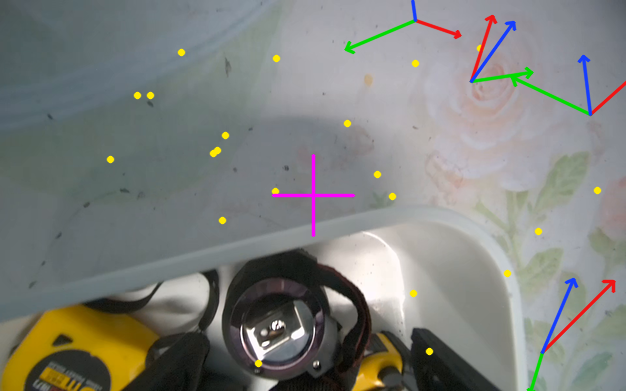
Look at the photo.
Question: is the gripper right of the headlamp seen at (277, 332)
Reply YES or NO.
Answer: YES

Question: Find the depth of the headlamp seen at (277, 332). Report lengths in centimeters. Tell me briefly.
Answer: From where the picture was taken, the headlamp seen at (277, 332) is about 10.4 cm away.

